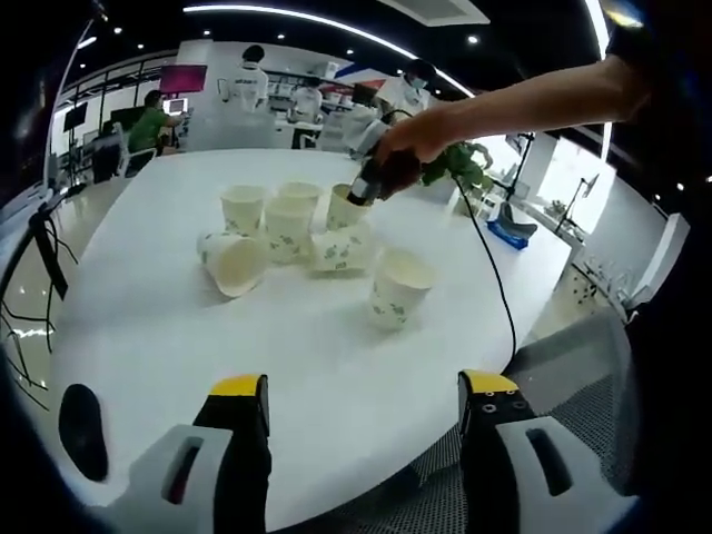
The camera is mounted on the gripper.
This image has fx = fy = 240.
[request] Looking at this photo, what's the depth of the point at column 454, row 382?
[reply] 9.4 in
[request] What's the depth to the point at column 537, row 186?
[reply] 153.1 in
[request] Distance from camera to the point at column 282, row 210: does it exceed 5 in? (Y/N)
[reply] Y
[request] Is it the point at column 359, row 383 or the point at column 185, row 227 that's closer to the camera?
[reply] the point at column 359, row 383
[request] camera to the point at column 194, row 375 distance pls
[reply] 6.5 in
